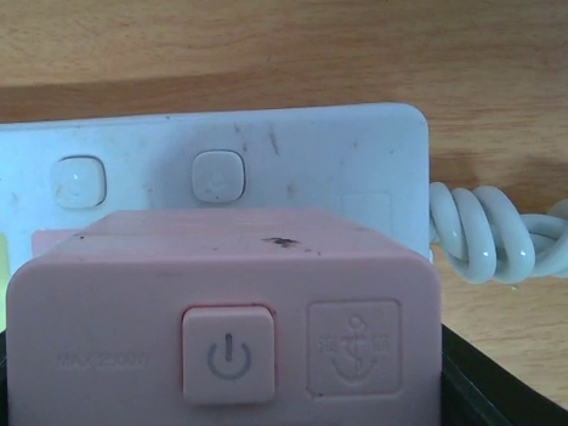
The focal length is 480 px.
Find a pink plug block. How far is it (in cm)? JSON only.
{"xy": [170, 330], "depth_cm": 6.5}
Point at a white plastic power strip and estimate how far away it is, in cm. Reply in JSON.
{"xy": [22, 180], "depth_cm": 14.4}
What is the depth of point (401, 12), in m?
0.161
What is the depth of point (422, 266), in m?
0.069
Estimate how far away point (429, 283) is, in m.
0.069
